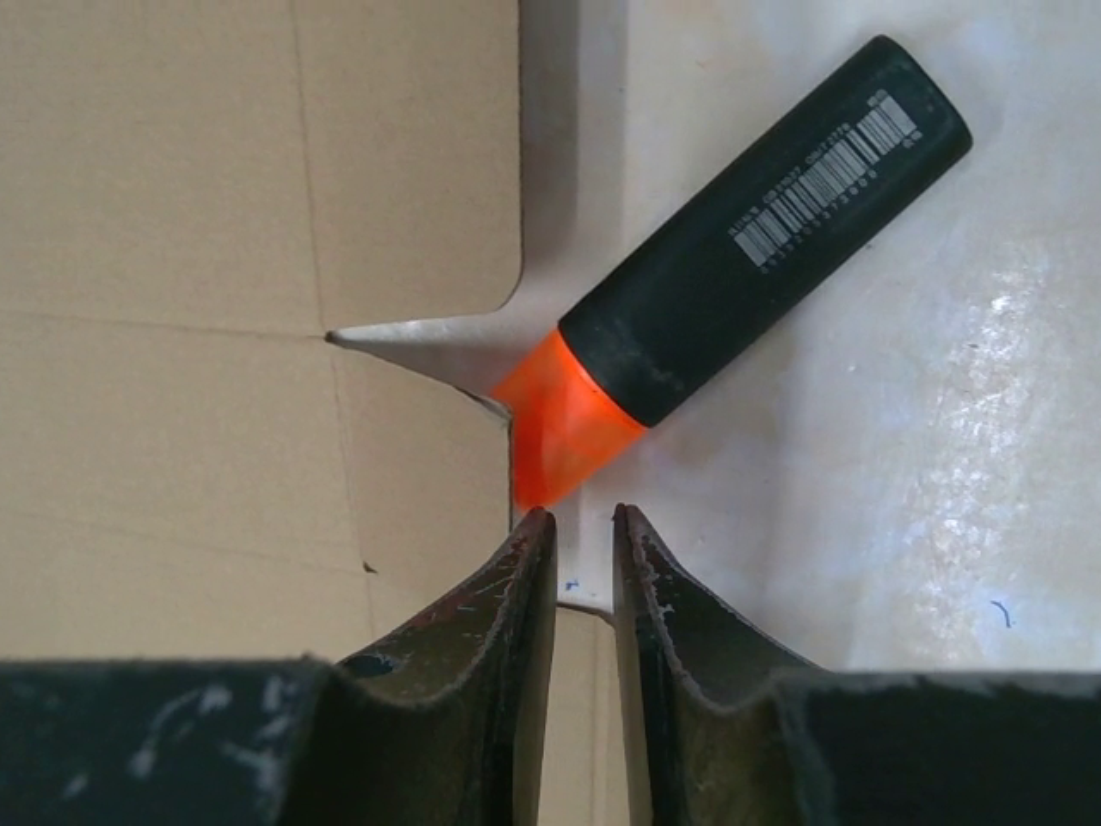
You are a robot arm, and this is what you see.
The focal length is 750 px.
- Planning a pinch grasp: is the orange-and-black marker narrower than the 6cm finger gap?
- yes
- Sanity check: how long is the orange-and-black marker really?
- 10.0cm
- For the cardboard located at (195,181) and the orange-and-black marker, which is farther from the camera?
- the cardboard
